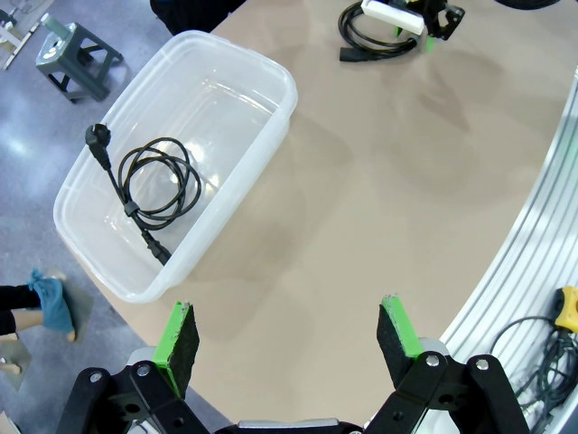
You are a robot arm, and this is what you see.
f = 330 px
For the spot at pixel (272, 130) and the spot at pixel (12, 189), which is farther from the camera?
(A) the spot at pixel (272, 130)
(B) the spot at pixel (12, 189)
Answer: B
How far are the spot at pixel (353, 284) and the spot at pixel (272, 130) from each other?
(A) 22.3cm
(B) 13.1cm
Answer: A
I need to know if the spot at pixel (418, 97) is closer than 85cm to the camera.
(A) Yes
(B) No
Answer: A
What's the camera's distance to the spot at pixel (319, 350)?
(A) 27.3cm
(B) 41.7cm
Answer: B
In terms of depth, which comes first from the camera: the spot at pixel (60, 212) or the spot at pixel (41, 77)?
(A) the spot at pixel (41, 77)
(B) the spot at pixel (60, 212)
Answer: B
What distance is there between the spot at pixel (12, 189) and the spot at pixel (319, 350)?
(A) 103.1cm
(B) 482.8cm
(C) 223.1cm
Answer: C
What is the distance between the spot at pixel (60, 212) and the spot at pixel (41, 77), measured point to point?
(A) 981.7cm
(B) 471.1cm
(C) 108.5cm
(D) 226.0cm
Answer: D
